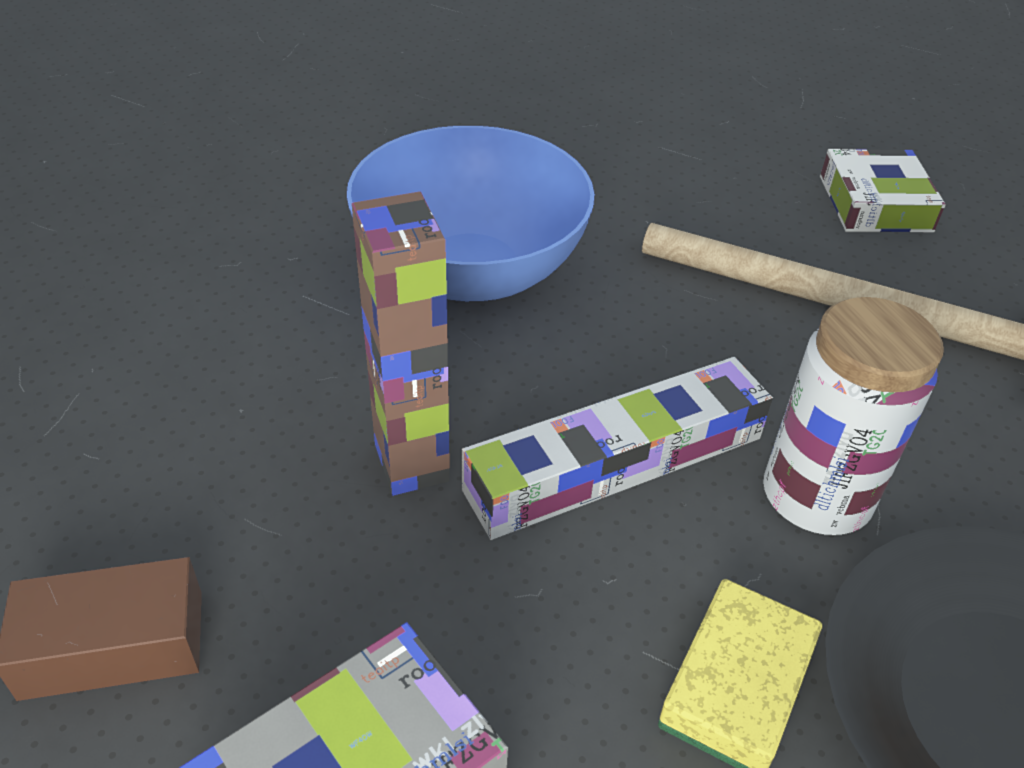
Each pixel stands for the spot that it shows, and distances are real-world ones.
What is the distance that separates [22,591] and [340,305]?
0.310m

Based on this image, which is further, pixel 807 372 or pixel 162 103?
pixel 162 103

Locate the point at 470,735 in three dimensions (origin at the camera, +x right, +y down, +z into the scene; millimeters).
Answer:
(-17, 143, 395)

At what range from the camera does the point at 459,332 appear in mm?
719

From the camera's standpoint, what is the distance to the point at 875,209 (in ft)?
2.662

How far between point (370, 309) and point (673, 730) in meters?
0.271

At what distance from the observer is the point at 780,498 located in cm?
59.4

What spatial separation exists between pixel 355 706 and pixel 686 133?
69.1cm

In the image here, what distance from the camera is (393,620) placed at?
0.545 meters

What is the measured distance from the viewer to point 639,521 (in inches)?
23.62

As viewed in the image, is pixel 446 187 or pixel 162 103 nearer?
pixel 446 187

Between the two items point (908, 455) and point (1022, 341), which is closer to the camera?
point (908, 455)

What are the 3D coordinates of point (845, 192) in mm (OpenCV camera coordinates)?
(284, -163, 827)

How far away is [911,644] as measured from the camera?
1.772ft

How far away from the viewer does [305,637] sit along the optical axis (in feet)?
1.755

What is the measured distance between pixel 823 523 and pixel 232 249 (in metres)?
0.496

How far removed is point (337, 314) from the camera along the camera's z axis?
0.729 meters
